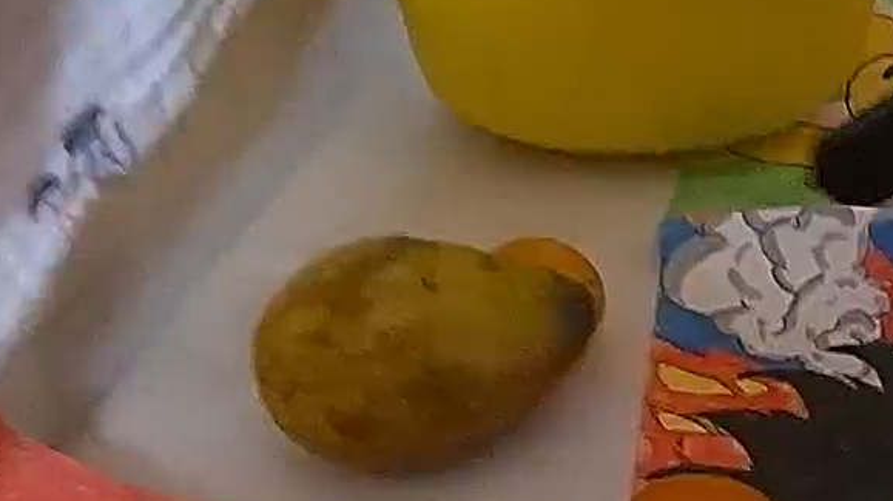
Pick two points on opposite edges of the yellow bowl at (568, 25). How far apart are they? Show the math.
Physical span ≈ 15.9 cm
Edges: (398, 3), (866, 27)
Apparent span = sqrt((866 - 398)^2 + (27 - 3)^2) = 469 px
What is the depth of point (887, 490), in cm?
23.8
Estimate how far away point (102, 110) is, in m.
0.24
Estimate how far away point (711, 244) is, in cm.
32.5
